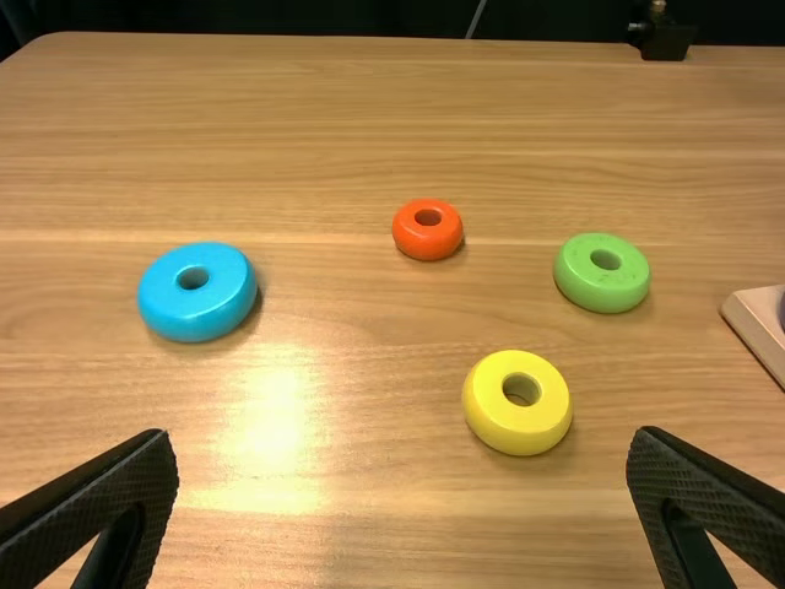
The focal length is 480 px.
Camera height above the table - 7.9 in
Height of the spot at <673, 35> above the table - 1.0 in
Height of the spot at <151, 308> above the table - 0.8 in
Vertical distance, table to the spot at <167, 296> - 0.8 in
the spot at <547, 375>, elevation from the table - 0.8 in
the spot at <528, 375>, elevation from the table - 0.8 in
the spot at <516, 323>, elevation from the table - 0.0 in
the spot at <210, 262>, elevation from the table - 0.8 in
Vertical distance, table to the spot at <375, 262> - 0.0 in
